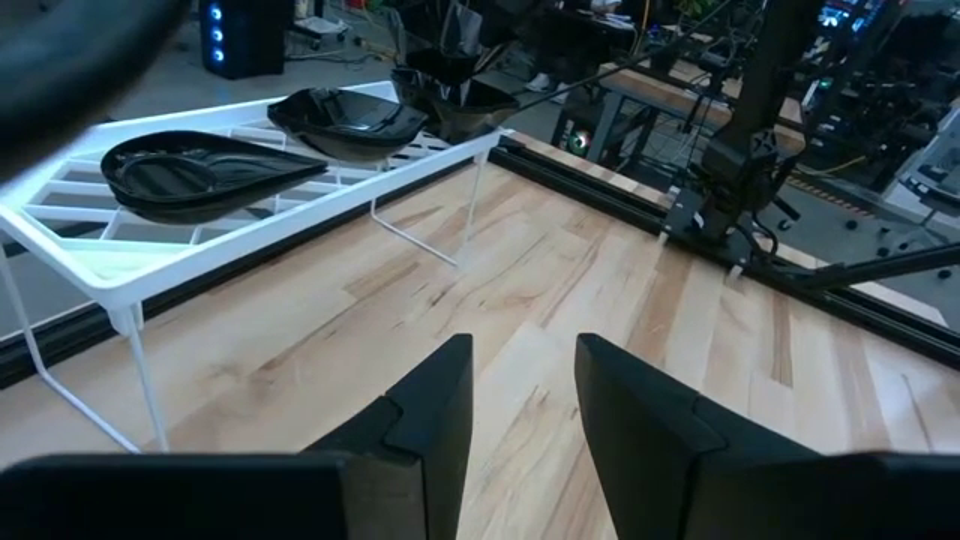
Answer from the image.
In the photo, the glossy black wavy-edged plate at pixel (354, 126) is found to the left of the gripper.
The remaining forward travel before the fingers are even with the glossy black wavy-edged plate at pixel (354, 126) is 26.0 centimetres.
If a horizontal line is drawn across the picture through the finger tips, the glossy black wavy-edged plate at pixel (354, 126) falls above it.
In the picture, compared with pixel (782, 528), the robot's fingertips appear higher.
